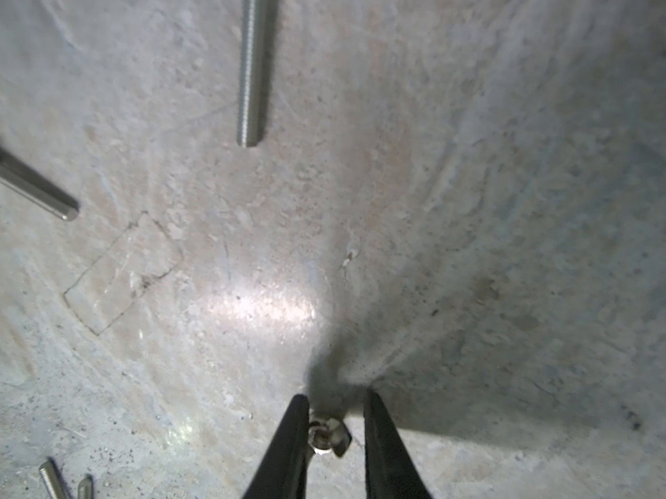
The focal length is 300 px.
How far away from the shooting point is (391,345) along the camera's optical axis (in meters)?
0.088

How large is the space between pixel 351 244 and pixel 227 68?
52 millimetres

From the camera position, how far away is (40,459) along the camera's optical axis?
14.5 centimetres

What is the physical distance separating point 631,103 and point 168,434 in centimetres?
17.2

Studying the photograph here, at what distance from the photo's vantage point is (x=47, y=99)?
84 millimetres

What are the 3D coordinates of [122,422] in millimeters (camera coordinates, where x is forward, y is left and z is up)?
(124, 88, -67)

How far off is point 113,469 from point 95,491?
0.023 meters

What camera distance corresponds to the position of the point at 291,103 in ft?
0.238

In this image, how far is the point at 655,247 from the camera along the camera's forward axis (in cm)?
6.8

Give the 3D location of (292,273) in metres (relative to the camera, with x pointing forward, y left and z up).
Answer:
(0.087, 0.012, -0.007)

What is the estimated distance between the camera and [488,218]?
0.072 m

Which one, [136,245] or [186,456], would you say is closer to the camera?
[136,245]

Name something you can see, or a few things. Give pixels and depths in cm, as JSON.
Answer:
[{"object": "small silver wing nut", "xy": [327, 431], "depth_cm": 9.7}]

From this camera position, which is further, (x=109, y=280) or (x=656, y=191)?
(x=109, y=280)

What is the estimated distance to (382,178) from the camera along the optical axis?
0.243 feet

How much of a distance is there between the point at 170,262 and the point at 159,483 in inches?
4.07

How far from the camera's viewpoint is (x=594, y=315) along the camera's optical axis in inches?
2.95

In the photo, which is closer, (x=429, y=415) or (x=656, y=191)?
(x=656, y=191)
